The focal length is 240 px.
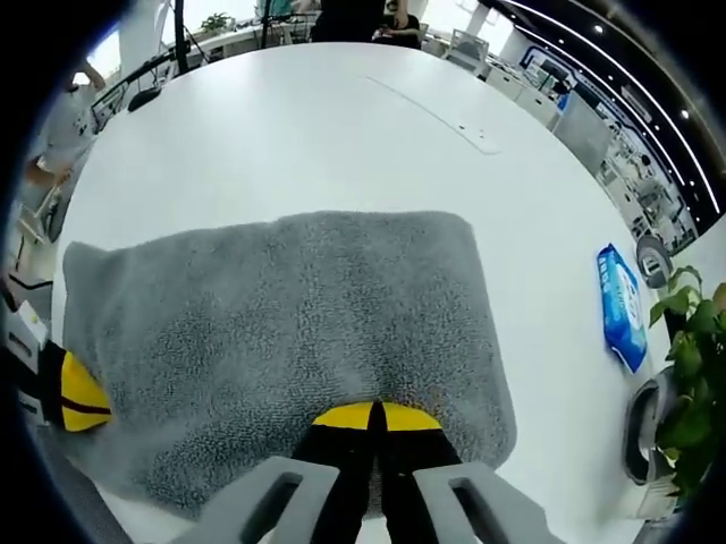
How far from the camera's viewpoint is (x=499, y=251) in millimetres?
181

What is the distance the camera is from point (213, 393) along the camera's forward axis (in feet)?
0.295

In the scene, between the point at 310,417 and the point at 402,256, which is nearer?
the point at 310,417

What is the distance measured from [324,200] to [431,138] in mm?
166

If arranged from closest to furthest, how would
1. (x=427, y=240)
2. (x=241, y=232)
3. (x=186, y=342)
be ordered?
(x=186, y=342)
(x=241, y=232)
(x=427, y=240)

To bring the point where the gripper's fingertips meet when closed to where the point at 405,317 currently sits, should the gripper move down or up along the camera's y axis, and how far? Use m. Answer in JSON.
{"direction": "up", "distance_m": 0.040}

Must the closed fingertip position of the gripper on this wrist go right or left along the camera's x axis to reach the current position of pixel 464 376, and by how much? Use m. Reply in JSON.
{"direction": "right", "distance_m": 0.038}

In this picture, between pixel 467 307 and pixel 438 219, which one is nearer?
pixel 467 307

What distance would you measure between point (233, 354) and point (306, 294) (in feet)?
0.163

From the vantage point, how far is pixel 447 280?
139 mm

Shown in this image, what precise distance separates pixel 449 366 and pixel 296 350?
7.8cm

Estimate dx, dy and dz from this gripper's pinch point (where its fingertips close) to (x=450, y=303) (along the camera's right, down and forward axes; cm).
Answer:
(3.4, -4.7, 0.5)

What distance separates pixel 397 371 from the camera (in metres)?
0.112

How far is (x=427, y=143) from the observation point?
0.223 metres

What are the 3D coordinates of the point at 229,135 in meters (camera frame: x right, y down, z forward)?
(-0.146, -0.158, 0.175)

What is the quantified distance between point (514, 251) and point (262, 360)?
210 millimetres

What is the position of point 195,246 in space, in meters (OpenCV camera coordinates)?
(-0.110, -0.027, 0.118)

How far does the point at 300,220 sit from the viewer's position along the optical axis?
0.141 m

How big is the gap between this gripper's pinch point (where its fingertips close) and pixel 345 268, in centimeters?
7.2

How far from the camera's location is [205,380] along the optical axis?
92mm

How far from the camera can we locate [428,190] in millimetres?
189

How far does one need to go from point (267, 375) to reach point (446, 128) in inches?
13.05

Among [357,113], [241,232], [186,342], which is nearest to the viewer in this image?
[186,342]

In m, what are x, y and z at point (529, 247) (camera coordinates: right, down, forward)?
(0.153, -0.041, 0.195)

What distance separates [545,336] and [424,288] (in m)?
0.124

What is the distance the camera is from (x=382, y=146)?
202 millimetres

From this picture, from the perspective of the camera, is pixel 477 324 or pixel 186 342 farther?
pixel 477 324
